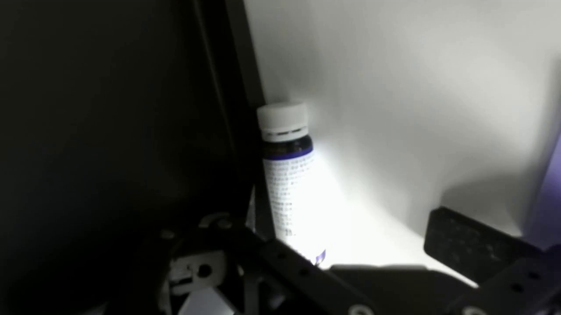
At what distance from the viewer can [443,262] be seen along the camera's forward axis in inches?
5.53

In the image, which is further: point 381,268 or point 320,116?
point 320,116

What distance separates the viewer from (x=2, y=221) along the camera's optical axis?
0.127 metres

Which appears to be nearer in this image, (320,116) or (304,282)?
(304,282)

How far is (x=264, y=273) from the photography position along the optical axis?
87mm

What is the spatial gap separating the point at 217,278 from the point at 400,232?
0.088m

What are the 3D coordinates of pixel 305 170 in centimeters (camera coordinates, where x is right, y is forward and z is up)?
(1.1, 15.3, -0.6)

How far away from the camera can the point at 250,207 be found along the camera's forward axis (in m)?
0.135

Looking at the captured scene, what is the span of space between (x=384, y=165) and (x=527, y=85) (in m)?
0.059

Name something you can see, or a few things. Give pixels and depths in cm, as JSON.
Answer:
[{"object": "white table", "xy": [408, 65], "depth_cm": 12.8}, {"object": "small bottle", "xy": [287, 188], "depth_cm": 15.3}]

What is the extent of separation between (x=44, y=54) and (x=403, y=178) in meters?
0.156

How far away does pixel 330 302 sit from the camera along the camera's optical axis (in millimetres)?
72

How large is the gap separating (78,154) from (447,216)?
0.159 metres

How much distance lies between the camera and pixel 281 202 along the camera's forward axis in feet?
0.512

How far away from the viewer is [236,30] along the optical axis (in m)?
0.149

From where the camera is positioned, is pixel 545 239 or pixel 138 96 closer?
pixel 545 239

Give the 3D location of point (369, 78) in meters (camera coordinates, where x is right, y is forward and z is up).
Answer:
(0.037, 0.136, 0.034)

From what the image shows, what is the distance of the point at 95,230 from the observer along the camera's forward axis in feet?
0.471
